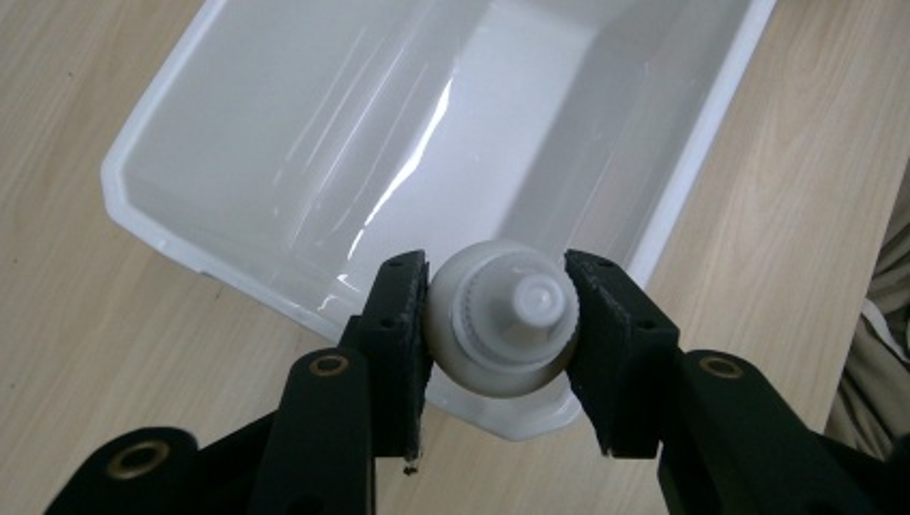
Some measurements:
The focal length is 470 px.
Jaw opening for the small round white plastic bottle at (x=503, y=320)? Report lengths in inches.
Best guess: 1.1 inches.
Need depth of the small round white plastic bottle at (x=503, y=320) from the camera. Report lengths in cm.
The camera is 7.9 centimeters from the small round white plastic bottle at (x=503, y=320).
